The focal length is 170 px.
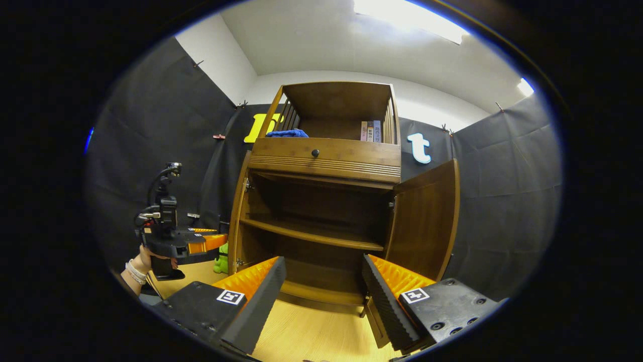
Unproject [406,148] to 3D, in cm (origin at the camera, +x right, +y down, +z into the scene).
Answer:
(59.4, -29.7, 100.8)

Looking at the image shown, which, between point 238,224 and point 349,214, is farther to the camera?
point 349,214

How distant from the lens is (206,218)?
927 mm

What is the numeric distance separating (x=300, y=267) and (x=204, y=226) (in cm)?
78.6

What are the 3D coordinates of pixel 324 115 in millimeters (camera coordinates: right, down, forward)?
(15, -515, 971)

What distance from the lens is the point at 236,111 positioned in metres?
1.161

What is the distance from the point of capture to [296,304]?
46.1cm

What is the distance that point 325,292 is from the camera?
1.686 feet

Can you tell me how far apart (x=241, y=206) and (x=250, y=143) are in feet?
2.361

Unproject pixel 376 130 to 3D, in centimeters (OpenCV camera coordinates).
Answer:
(26.7, -30.6, 73.2)

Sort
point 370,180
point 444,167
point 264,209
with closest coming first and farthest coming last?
1. point 444,167
2. point 370,180
3. point 264,209

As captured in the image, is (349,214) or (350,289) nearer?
(350,289)

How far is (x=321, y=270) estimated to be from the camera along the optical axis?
2.394ft

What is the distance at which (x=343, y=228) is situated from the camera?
30.48 inches

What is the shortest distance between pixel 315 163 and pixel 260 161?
8.28 inches

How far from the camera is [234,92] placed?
147.7 centimetres

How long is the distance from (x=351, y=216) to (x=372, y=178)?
0.383m

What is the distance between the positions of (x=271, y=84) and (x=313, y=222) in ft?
6.928

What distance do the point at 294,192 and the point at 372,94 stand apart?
2.428 feet

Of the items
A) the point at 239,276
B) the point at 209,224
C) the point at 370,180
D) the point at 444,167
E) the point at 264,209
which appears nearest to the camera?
the point at 239,276

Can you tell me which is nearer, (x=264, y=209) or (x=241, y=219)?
(x=241, y=219)

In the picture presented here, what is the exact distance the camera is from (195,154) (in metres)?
0.837

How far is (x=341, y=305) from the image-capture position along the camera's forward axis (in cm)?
46.3
